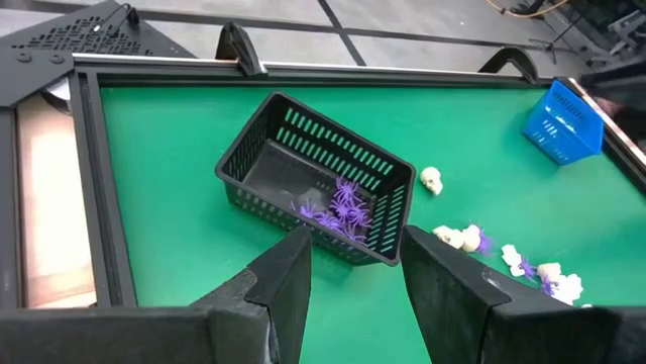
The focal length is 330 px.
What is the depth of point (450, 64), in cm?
239.0
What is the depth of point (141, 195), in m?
0.258
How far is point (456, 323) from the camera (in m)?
0.070
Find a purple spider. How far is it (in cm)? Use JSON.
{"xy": [346, 187], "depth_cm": 33.7}
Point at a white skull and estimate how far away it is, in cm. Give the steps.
Pixel: (429, 176)
Opposite edges: (423, 169), (442, 188)
Size in pixels = √((442 − 423)² + (188 − 169)²) = 27 px
Real size ≈ 3.1 cm
Depth = focal length × real size / size in pixels = 330 × 3.1 / 27 = 37.9 cm
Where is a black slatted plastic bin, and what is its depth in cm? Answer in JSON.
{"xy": [293, 151], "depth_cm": 33.9}
